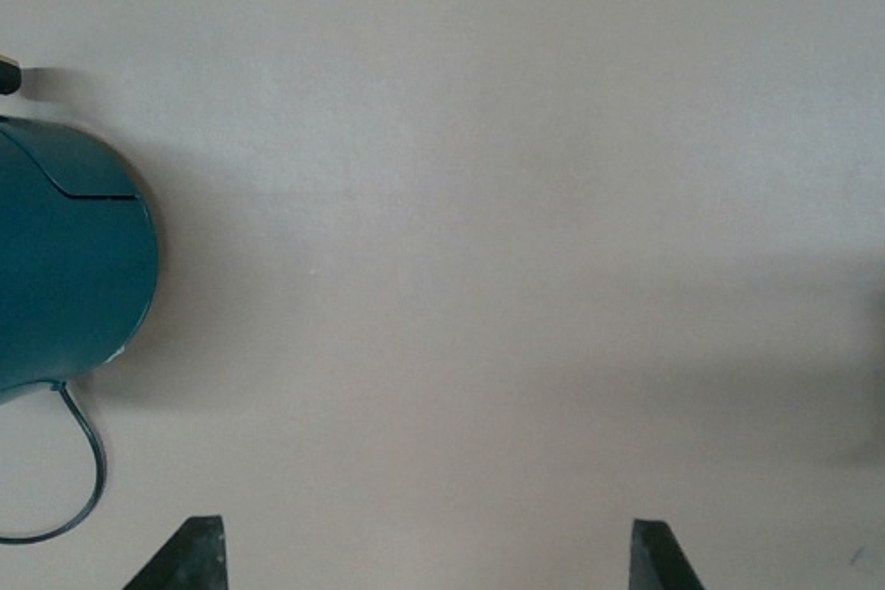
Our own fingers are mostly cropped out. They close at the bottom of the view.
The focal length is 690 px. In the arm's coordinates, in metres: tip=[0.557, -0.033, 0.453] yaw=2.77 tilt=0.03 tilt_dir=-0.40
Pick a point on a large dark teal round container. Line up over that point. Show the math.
Large dark teal round container: at (25, 230)
Spot straight below the gripper: (473, 329)
Gap right in the picture: about -0.293 m
Gap up in the picture: about 0.090 m
Picture right, in the arm's axes = (cos(yaw), sin(yaw)) = (cos(2.77), sin(2.77)) = (-0.932, 0.363)
Picture up, in the arm's axes = (-sin(yaw), cos(yaw)) = (-0.363, -0.932)
Move = gap right * picture right + gap up * picture up = -0.293 * (-0.932, 0.363) + 0.090 * (-0.363, -0.932) = (0.240, -0.190) m
New position = tip + move = (0.557, -0.033) + (0.240, -0.190) = (0.797, -0.223) m
Distance to move = sqrt(0.240^2 + (-0.190)^2) = 0.306 m
Already lined up (within 0.02 m)? 0.306 >= 0.02, so no
